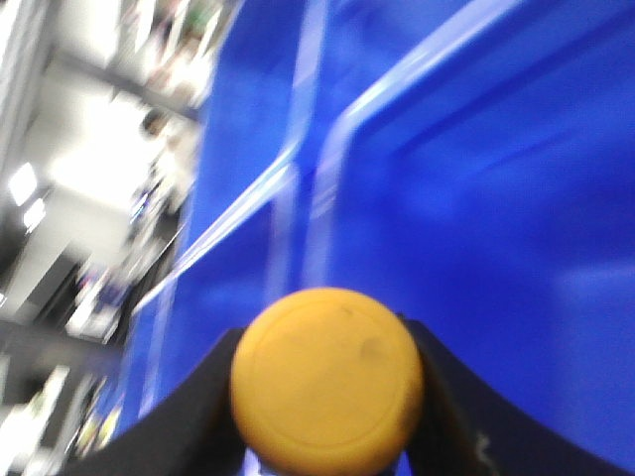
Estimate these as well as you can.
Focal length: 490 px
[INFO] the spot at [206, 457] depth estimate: 7.4 centimetres
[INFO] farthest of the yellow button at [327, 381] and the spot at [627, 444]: the spot at [627, 444]
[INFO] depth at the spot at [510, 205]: 28.2 centimetres
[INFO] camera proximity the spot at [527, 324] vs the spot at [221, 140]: the spot at [527, 324]
